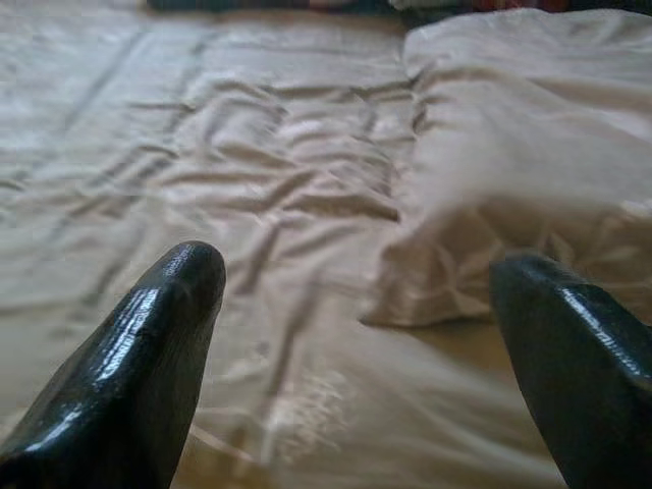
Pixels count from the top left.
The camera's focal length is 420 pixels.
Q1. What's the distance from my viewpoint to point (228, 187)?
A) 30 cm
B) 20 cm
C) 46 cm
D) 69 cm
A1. C

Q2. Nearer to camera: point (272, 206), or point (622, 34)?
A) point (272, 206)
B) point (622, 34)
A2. A

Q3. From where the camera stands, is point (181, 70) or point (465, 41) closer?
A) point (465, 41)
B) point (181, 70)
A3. A

